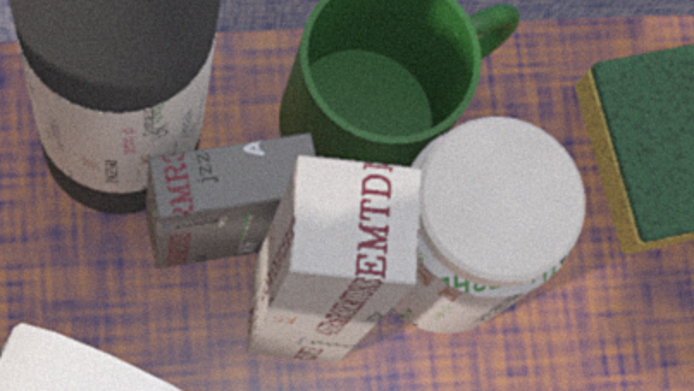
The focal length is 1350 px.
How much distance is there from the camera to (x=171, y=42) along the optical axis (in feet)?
1.515

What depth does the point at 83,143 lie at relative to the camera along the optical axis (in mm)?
542

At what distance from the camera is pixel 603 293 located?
669mm

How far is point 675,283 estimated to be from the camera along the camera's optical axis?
26.61 inches

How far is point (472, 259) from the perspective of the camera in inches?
21.35

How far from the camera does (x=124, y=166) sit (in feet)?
1.854

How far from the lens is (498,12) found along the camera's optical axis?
0.613 metres

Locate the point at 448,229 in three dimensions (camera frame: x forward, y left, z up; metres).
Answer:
(0.544, -0.040, -0.014)

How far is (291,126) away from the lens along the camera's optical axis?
0.632 metres

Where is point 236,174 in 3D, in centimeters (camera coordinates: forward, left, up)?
(55.3, 4.5, 0.9)
